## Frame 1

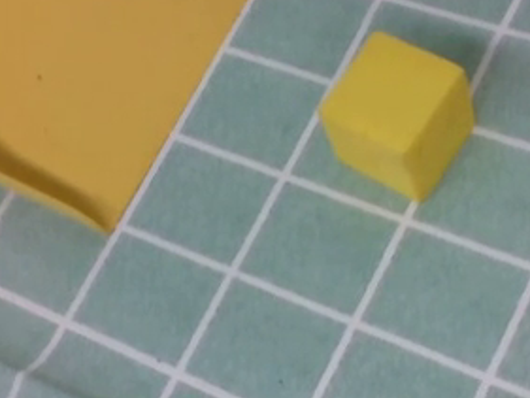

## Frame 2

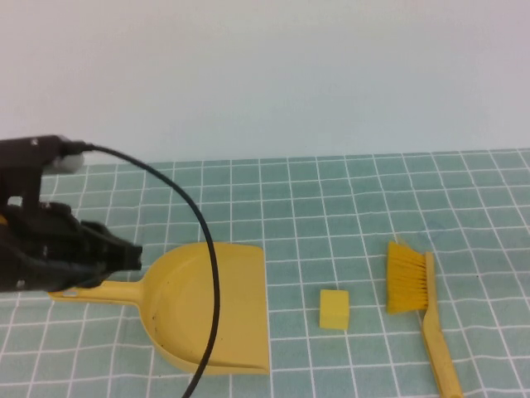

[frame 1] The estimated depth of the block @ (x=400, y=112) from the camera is 353 millimetres.
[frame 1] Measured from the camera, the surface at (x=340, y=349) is 361 millimetres away.
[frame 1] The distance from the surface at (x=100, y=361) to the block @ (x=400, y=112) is 130 millimetres.
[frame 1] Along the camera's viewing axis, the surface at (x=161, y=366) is 374 millimetres out.
